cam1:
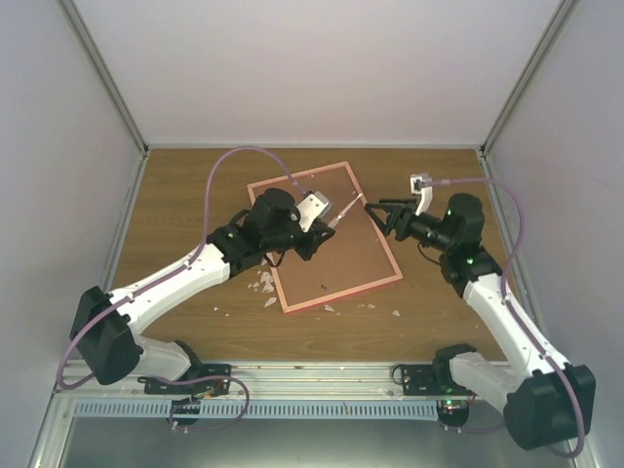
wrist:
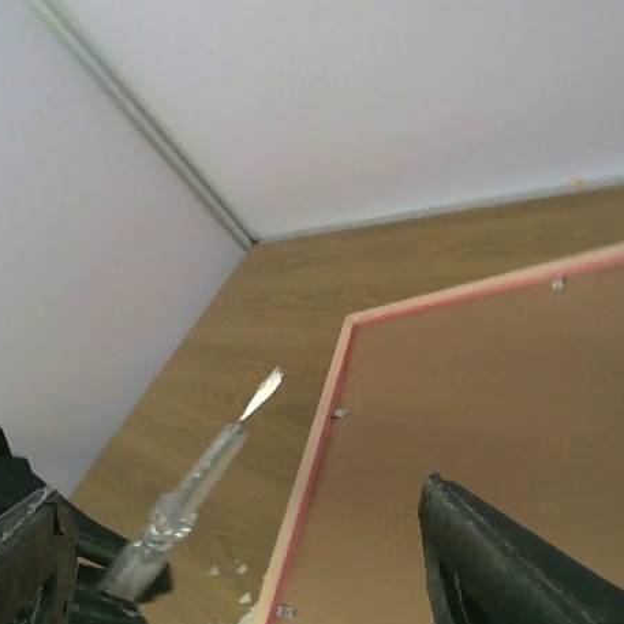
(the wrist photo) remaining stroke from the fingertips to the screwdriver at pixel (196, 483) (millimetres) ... 47
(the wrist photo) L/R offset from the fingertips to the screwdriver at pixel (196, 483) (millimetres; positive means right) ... -15
